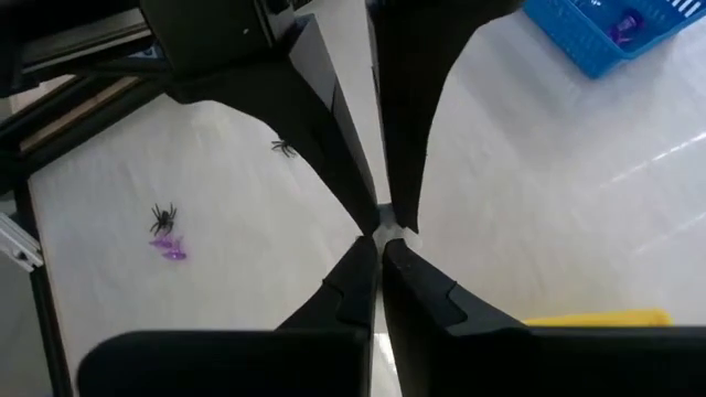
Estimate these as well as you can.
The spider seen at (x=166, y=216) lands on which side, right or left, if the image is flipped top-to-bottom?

left

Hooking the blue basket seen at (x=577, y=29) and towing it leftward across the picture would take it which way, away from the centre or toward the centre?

toward the centre

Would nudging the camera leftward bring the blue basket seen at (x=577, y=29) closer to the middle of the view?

no

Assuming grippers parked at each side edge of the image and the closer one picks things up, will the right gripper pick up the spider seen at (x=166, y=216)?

no

